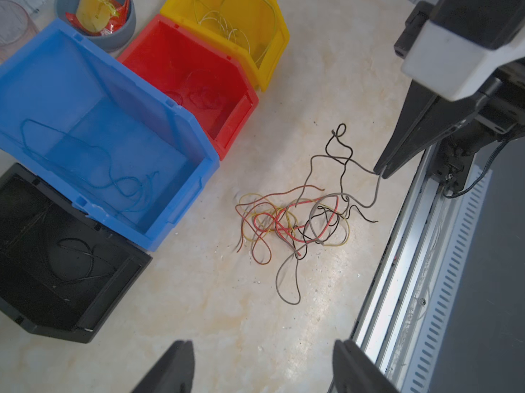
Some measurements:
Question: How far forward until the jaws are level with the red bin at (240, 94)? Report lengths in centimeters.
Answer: Still 36.1cm.

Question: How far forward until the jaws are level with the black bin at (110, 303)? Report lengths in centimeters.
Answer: Still 15.8cm.

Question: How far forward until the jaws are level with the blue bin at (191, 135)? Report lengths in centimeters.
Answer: Still 24.6cm.

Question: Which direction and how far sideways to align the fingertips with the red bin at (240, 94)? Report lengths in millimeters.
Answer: From here, 25mm left.

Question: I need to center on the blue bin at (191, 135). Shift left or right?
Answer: Left, as far as I can tell.

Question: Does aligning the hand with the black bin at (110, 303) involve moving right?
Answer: no

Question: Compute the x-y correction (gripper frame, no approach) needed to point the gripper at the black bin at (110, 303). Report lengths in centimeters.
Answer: Move 18.3cm left and 14.6cm down.

